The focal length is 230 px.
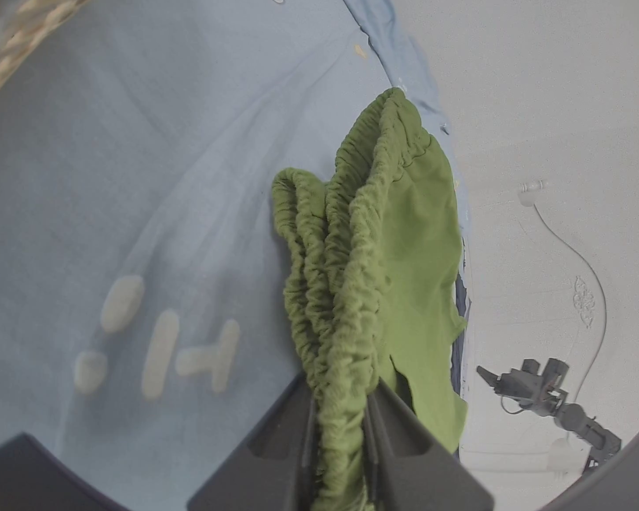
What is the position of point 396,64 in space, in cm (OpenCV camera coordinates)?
(14.7, -38.3, 35.7)

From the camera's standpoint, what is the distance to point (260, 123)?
0.10m

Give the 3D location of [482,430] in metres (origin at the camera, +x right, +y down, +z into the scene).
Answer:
(0.619, 0.688, 0.617)

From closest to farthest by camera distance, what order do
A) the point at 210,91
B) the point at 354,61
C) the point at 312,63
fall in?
the point at 210,91
the point at 312,63
the point at 354,61

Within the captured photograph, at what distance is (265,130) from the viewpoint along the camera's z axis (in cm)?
10.2

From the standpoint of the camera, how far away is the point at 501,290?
0.84 metres

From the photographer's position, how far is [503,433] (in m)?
0.56

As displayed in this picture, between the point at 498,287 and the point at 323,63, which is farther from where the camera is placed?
the point at 498,287

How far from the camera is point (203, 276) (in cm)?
7.1

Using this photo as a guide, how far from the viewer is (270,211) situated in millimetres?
99

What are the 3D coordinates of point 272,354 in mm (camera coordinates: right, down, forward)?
(-20, 40, 89)

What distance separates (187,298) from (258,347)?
0.03 m

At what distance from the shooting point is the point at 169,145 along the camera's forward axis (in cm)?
6.4

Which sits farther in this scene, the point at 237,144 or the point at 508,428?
the point at 508,428

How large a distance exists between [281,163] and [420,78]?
1.821 feet

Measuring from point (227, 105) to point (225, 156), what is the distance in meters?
0.03

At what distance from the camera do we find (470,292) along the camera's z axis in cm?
93.6

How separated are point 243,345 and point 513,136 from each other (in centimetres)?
199.3

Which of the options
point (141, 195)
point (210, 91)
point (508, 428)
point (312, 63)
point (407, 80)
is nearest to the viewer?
point (141, 195)

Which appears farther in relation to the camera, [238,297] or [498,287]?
[498,287]

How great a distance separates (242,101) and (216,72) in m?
0.02

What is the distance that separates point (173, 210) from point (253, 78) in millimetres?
85

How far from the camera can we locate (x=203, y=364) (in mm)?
65
